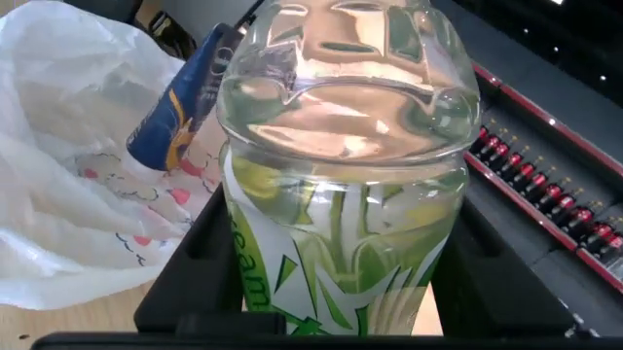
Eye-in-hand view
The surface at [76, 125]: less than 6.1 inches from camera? no
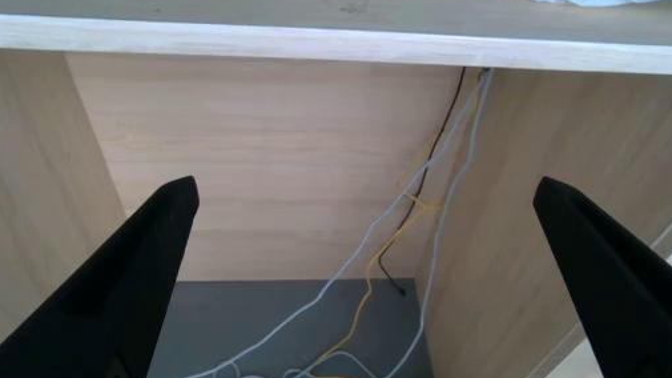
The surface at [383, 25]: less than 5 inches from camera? no
